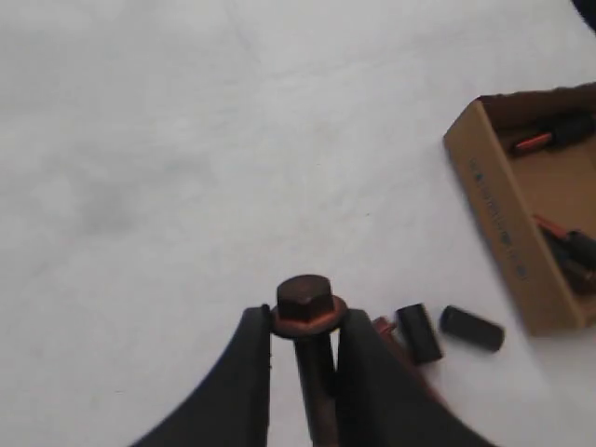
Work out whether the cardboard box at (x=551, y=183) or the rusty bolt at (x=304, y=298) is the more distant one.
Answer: cardboard box
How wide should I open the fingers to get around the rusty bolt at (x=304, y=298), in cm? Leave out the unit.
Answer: 1.3
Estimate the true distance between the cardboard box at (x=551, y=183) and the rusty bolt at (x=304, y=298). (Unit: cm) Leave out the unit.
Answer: 28.4
